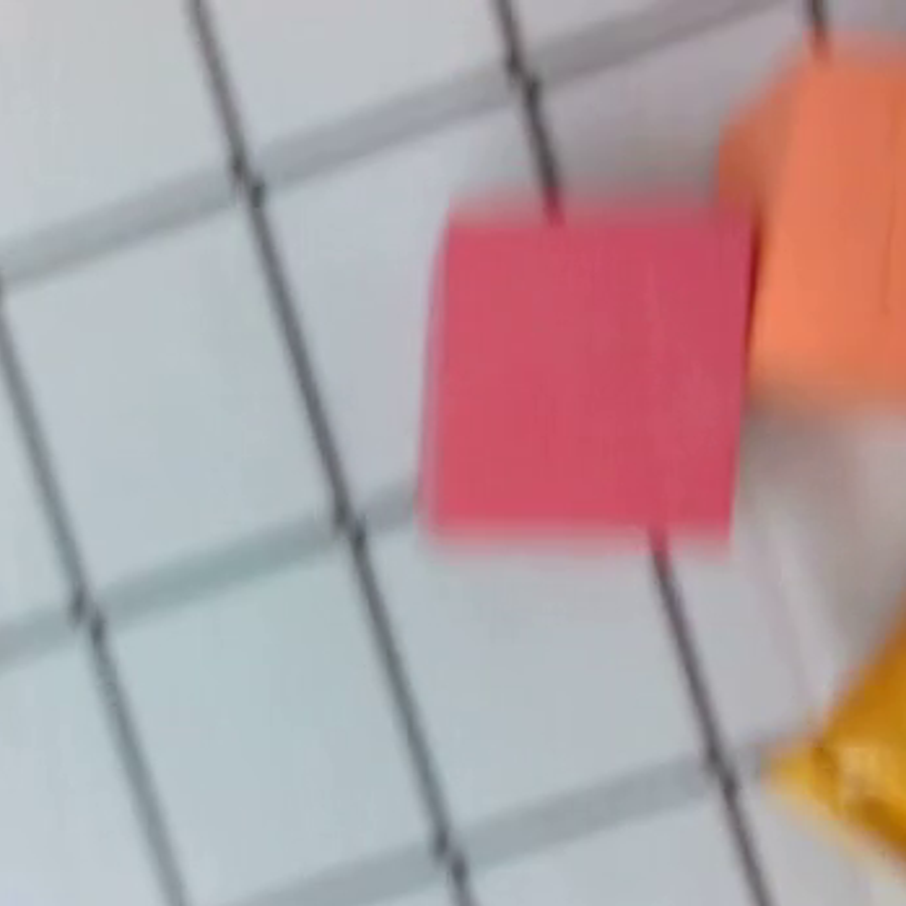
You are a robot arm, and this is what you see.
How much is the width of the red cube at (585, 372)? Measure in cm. Something like 3.7 cm.
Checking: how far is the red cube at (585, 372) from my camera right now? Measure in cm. Close to 18.7 cm.
